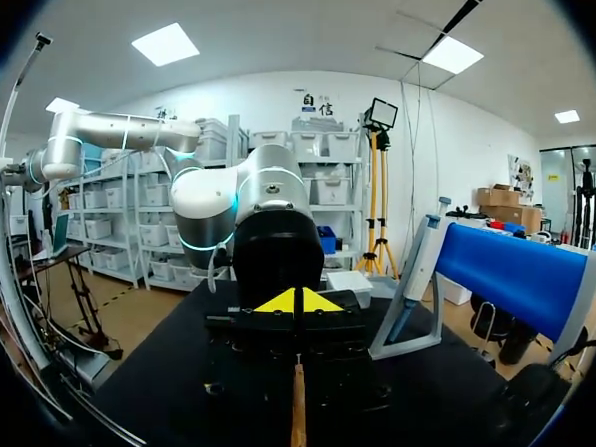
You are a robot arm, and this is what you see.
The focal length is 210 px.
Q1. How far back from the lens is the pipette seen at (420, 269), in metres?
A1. around 0.240 metres

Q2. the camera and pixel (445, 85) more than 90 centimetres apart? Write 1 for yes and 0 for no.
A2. 1

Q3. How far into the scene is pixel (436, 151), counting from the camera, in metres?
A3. around 2.267 metres

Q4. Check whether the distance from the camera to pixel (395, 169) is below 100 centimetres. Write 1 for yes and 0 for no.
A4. 0

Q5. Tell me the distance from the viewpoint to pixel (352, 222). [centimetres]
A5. around 225.8 centimetres

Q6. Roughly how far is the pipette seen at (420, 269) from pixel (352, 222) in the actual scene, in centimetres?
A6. around 206.5 centimetres

